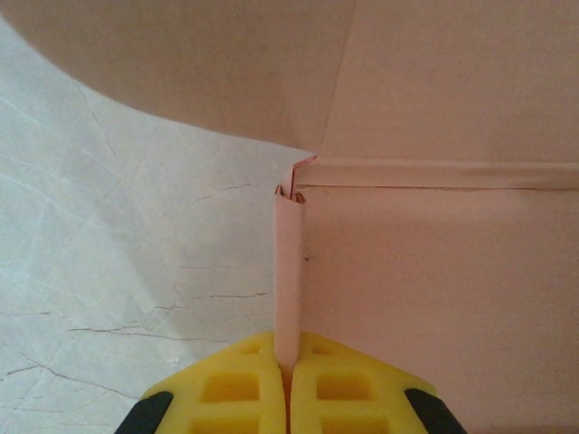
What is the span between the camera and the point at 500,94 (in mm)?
109

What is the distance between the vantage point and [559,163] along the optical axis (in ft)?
0.369

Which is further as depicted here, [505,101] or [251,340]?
[505,101]

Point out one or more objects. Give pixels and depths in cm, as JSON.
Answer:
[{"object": "flat base panel", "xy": [434, 299], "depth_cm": 11.5}]

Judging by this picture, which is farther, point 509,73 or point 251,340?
point 509,73

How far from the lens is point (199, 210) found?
0.357 ft

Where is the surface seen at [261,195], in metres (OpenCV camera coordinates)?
(-0.007, -0.007, 0.109)

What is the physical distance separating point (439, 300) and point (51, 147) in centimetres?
12.9

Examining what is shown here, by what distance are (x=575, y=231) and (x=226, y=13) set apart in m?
0.130

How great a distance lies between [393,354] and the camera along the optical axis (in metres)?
0.116

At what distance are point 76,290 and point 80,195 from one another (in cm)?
3.0

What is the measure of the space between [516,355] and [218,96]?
0.425 feet

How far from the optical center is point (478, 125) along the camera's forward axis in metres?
0.110

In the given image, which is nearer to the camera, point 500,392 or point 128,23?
point 128,23

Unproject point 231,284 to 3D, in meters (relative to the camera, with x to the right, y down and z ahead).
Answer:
(-0.017, 0.021, 0.112)

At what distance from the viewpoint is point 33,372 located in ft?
0.367

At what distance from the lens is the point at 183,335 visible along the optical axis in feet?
0.373

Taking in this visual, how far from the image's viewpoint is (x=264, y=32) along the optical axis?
0.103 metres
